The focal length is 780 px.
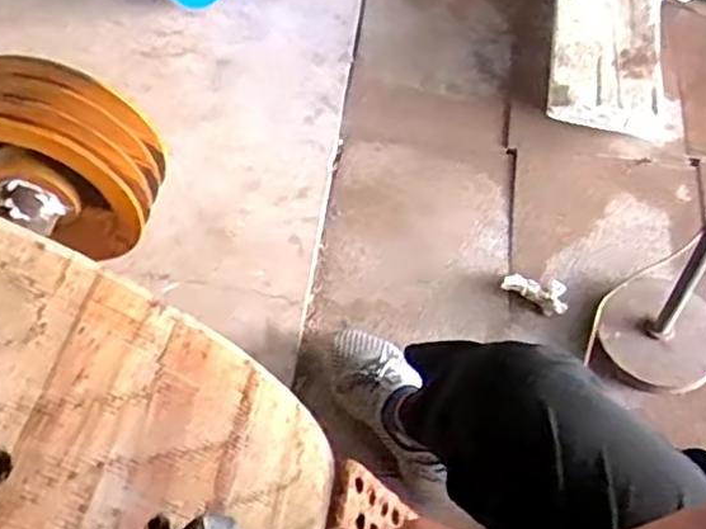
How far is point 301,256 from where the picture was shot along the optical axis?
1.194 m

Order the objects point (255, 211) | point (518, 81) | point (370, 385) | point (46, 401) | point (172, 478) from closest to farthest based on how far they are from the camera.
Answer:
point (46, 401)
point (172, 478)
point (370, 385)
point (255, 211)
point (518, 81)

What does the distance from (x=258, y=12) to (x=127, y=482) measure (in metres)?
1.349

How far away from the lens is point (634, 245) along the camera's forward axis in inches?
46.61

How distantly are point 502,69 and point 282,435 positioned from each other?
1079 millimetres

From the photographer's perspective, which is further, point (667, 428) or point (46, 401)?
point (667, 428)

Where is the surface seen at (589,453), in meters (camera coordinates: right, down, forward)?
(0.169, 0.134, 0.555)

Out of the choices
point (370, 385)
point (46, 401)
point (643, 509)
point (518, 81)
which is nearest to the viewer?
point (46, 401)

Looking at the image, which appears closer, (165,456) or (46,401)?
(46,401)

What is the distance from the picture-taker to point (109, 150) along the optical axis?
71.2 centimetres

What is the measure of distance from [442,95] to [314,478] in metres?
0.968

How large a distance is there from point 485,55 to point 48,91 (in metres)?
0.916

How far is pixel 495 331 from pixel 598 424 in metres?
0.568

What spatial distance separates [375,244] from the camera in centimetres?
121.1

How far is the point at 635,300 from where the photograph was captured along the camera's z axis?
1104 millimetres

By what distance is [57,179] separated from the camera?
0.731 meters

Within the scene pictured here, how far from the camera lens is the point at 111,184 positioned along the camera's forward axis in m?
0.704

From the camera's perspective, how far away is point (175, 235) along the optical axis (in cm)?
121.8

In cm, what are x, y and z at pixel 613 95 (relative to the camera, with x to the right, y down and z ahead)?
(43.0, -27.9, 126.3)

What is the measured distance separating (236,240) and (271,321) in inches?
6.50

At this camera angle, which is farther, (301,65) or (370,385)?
(301,65)

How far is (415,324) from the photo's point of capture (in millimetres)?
1138

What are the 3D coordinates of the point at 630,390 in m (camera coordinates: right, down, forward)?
(0.373, 0.168, 1.043)
